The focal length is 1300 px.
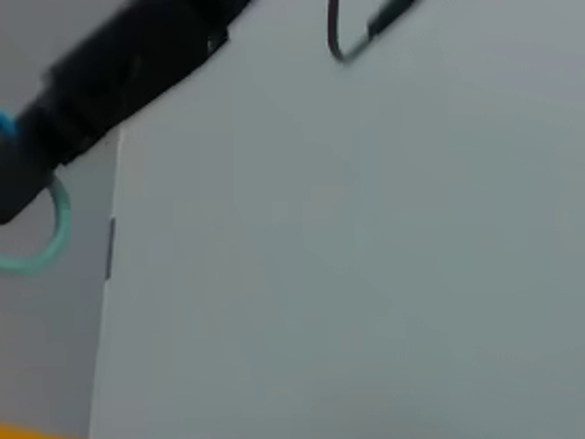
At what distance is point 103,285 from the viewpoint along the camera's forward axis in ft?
3.011

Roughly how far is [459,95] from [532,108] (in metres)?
0.052

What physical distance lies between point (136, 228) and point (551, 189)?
0.293 meters

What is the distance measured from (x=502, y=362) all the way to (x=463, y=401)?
0.039 meters

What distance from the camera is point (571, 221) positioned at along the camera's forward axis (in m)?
0.920

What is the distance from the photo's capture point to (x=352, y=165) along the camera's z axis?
0.915 meters

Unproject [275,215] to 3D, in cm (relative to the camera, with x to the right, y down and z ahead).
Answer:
(-1.2, -0.3, 91.7)

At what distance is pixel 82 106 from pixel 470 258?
49.8cm

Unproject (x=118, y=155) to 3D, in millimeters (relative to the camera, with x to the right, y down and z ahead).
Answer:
(-121, -45, 916)

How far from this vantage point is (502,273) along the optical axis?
0.920 meters

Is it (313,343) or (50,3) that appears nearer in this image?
(50,3)

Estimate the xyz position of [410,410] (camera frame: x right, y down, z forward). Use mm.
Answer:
(84, 136, 924)

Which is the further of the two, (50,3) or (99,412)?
(99,412)

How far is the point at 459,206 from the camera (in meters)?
0.917

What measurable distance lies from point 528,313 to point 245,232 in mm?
208

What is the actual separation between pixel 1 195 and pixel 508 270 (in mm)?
521

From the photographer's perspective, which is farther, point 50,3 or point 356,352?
point 356,352

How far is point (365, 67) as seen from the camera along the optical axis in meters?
0.911

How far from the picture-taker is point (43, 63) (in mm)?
799

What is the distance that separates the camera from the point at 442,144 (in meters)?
0.914

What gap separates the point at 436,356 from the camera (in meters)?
0.922
